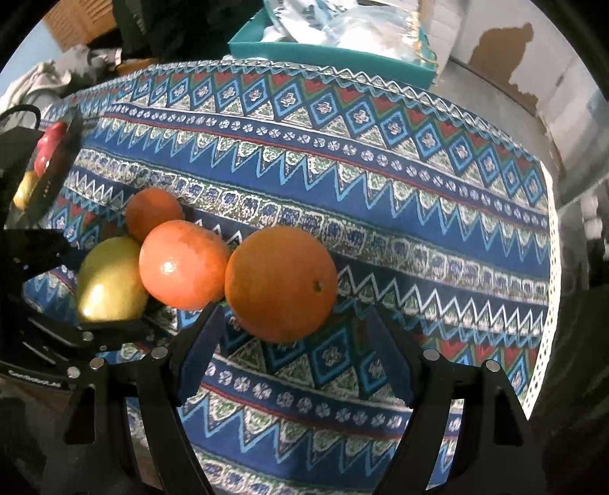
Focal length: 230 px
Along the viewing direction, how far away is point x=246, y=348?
Approx. 15.0 centimeters.

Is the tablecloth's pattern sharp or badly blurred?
Fairly sharp

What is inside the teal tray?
Clear plastic bags or wrapping

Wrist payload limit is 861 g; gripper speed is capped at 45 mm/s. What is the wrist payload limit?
861 g

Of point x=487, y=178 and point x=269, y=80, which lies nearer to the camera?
Point x=487, y=178.

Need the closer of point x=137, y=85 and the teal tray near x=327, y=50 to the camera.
Point x=137, y=85.

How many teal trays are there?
There is one teal tray.

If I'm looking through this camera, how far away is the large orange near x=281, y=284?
Approx. 11.0 centimeters.

